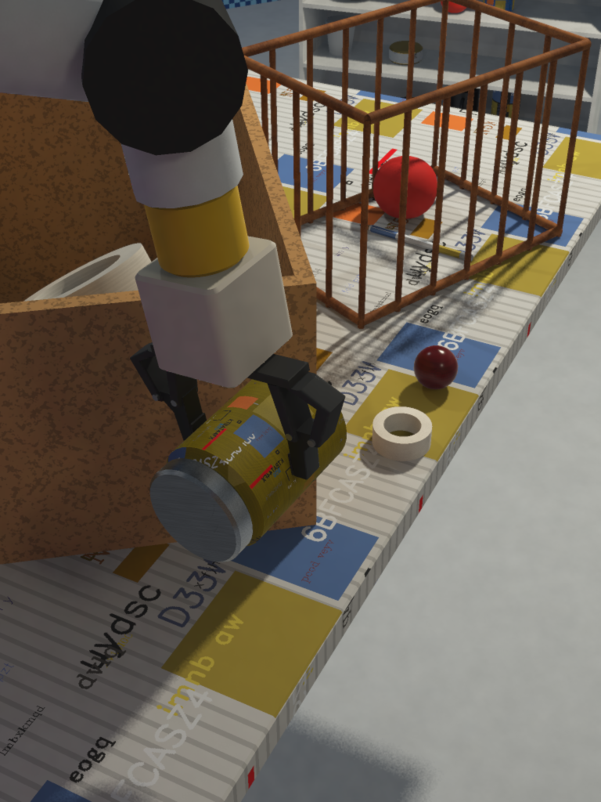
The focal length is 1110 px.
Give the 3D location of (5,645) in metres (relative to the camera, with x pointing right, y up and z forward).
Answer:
(-0.206, -0.171, 0.774)

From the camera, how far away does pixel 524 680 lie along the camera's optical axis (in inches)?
72.58

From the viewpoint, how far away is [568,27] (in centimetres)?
256.6

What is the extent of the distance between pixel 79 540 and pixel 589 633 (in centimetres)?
131.0

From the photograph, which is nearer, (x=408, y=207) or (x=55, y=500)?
(x=55, y=500)

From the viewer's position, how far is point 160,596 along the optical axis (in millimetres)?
809

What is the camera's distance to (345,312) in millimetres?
1092

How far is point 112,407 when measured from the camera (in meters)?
0.766

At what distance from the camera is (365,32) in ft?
9.561

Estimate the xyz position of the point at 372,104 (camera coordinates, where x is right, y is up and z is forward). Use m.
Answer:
(0.100, 0.408, 1.526)

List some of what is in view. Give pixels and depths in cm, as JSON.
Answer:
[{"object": "pencil", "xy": [417, 242], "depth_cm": 120.9}, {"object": "jar", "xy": [233, 477], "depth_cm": 61.7}]

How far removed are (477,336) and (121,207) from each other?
374 mm

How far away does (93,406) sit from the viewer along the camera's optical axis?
2.504 ft

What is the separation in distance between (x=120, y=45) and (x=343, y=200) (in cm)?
80.5

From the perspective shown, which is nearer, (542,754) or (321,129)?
(321,129)

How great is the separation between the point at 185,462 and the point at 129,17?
24.7 cm

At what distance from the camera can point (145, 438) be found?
787 millimetres
